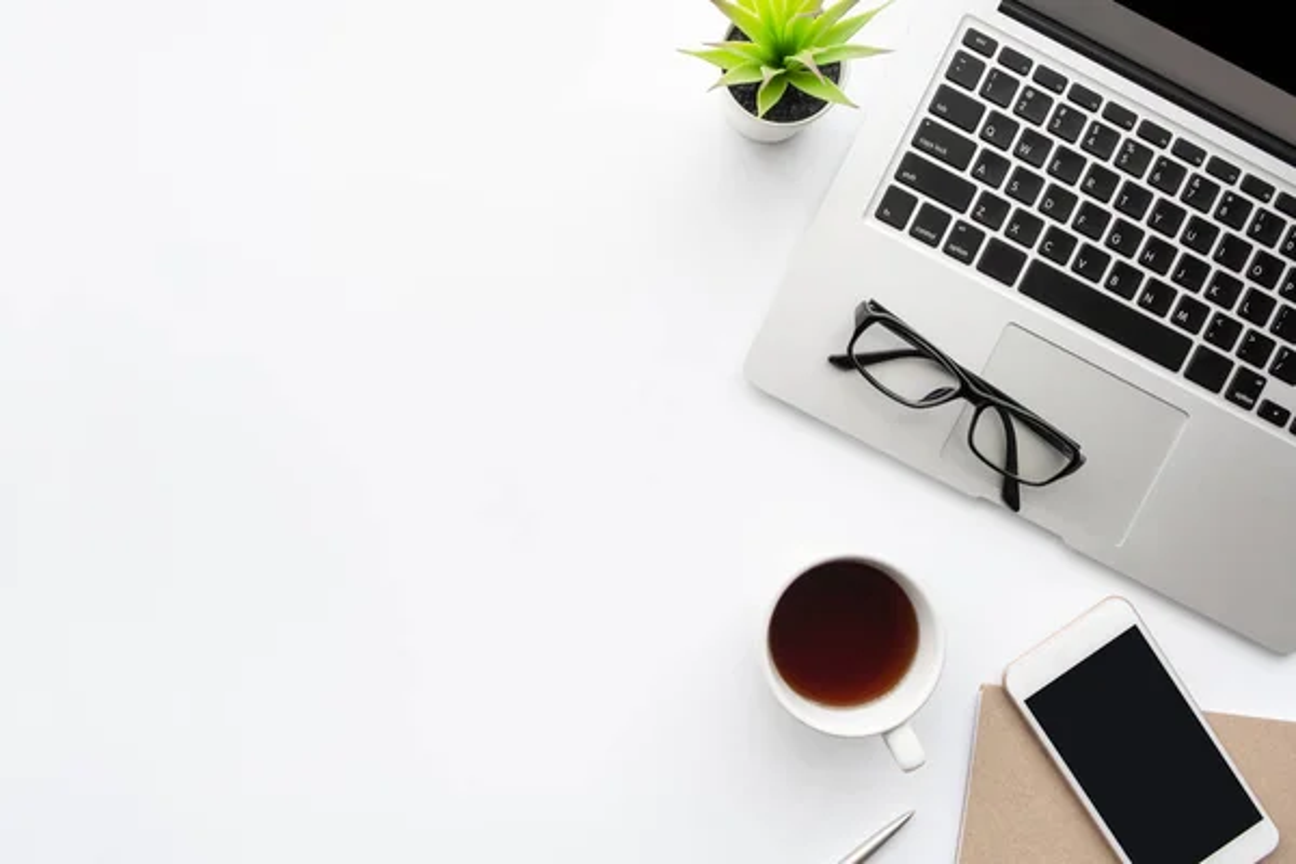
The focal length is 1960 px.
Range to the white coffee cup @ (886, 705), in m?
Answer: About 0.97 m.
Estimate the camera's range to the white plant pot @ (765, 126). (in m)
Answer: The camera is 0.97 m from the white plant pot @ (765, 126).
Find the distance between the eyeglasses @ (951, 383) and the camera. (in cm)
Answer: Close to 98 cm.
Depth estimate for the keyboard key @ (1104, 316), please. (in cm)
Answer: I'd say 97 cm.
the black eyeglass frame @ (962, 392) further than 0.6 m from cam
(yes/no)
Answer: yes
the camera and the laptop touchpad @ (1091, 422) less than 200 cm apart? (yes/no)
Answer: yes
